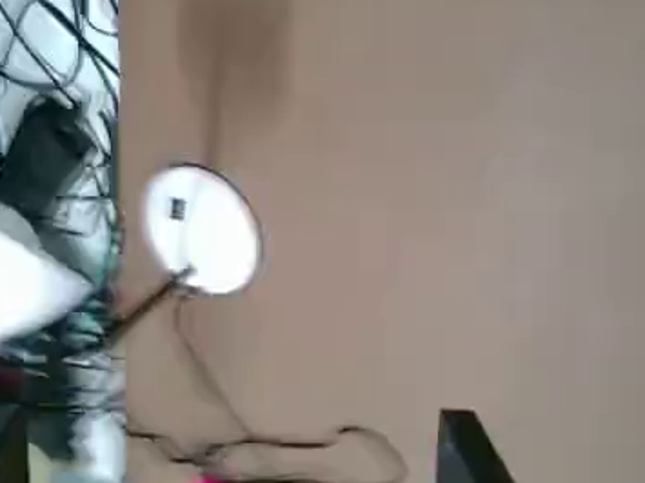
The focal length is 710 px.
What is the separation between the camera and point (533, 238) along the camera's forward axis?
0.553 m

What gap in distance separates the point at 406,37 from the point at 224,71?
177 mm

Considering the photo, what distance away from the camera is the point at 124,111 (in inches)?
27.56

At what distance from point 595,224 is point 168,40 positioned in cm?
39.9

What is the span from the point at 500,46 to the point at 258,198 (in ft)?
0.878

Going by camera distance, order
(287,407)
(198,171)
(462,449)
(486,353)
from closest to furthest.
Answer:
1. (462,449)
2. (486,353)
3. (198,171)
4. (287,407)

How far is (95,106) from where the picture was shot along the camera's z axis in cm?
71.7

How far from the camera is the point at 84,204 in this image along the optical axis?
2.591 ft

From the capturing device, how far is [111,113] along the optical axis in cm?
70.9

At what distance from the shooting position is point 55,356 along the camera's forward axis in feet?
3.106

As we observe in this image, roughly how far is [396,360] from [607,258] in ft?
0.716

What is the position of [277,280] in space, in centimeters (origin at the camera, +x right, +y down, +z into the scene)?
(-4.6, 3.8, 69.8)

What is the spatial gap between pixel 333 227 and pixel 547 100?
0.220m

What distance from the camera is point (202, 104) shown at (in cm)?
64.9

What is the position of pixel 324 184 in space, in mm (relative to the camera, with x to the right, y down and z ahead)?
(1, -51, 623)

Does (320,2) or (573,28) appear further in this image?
(320,2)

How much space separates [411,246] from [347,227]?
0.060 metres

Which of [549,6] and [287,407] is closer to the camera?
[549,6]

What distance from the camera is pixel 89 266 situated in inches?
32.85

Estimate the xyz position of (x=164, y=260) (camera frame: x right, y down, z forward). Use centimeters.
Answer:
(-17.1, 2.0, 75.3)

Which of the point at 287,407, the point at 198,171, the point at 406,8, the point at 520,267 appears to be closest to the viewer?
the point at 406,8

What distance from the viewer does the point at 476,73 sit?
1.697 ft
